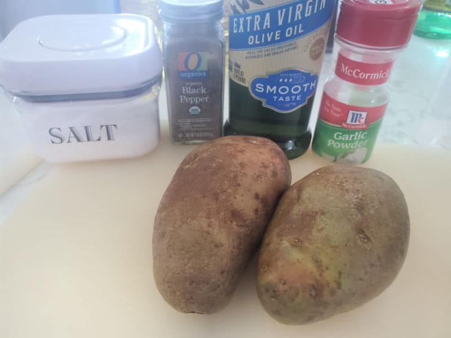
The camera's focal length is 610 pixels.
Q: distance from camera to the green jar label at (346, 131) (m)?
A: Around 0.465 metres.
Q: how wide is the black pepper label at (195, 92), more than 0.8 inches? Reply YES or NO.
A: YES.
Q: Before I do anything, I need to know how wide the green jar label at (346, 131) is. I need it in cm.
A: Around 5.7 centimetres.
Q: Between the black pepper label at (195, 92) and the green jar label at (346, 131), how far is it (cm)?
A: Around 11.9 centimetres.
